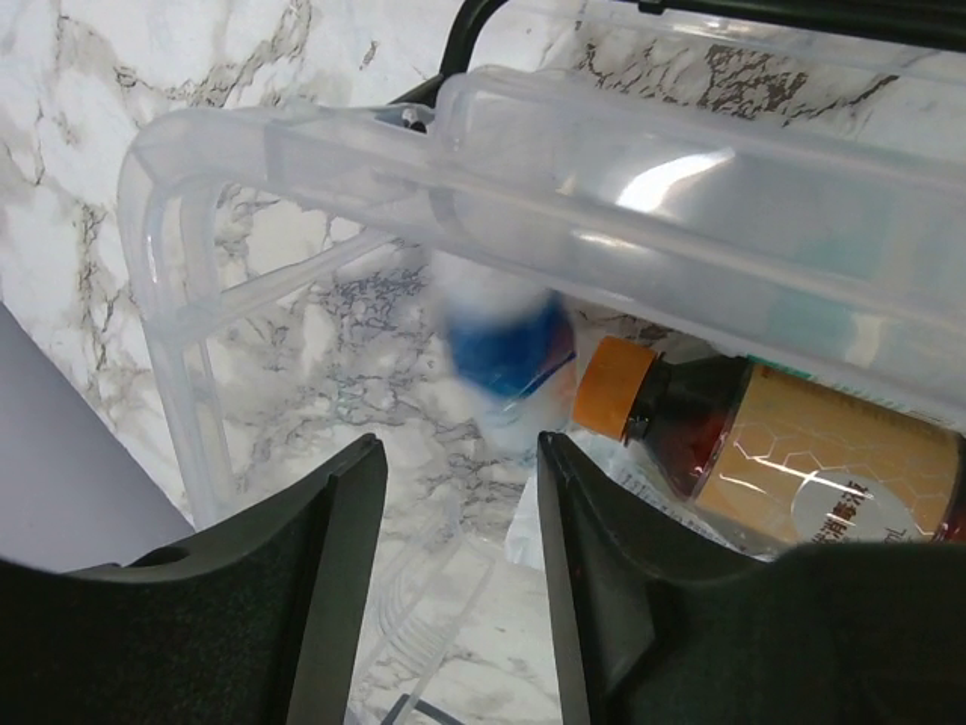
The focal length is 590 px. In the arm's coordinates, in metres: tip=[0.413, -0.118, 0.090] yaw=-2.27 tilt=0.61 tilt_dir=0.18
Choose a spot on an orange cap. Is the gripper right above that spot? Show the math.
Orange cap: pixel (619, 366)
Going straight down, the gripper lands at: (531, 369)
Error right in the picture ≈ 0.029 m
Error up in the picture ≈ 0.010 m
Picture right, in the arm's axes = (cos(yaw), sin(yaw)) = (cos(-2.27), sin(-2.27)) = (-0.644, -0.765)
Picture up, in the arm's axes = (-sin(yaw), cos(yaw)) = (0.765, -0.644)
Move = error right * picture right + error up * picture up = 0.029 * (-0.644, -0.765) + 0.010 * (0.765, -0.644) = (-0.011, -0.029) m
New position = tip + move = (0.413, -0.118) + (-0.011, -0.029) = (0.402, -0.147) m
Distance to move = sqrt((-0.011)^2 + (-0.029)^2) = 0.031 m
Lined up (within 0.02 m)? 0.031 >= 0.02, so no
